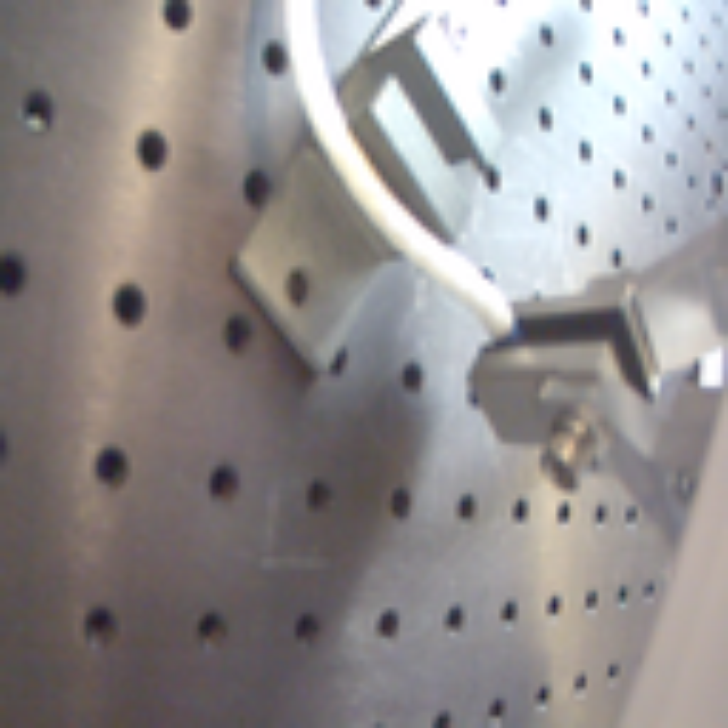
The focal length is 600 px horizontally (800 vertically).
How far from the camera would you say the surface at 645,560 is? 23.2 cm
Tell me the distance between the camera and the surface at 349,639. 14.3 cm
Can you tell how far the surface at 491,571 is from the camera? 17.3 cm
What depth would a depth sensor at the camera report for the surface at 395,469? 15.1 cm
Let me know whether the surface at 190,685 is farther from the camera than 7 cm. yep
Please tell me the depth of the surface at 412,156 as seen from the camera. 11.7 cm
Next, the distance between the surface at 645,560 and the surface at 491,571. 10.1 cm
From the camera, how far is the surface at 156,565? 11.5 cm
